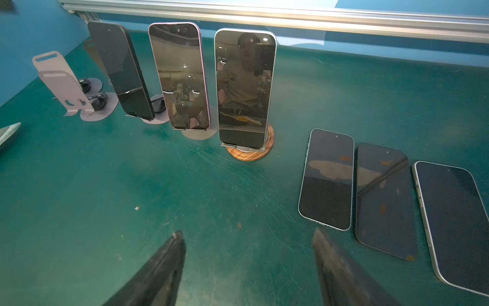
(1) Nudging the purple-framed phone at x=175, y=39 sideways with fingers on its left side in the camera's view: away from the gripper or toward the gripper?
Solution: toward the gripper
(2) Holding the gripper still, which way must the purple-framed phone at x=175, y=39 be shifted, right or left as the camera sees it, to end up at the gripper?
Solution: right
